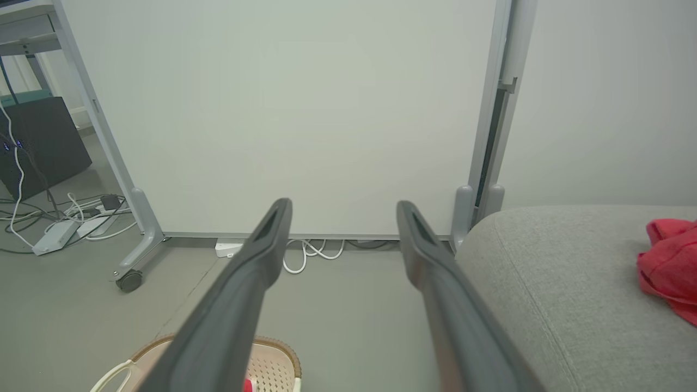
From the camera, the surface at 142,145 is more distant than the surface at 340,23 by 18.0 cm.
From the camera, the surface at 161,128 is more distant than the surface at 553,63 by 15.5 cm.
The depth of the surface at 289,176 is 72.9 cm.
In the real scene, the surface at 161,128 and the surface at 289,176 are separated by 36.1 cm, point to point.
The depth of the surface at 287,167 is 71.8 cm.
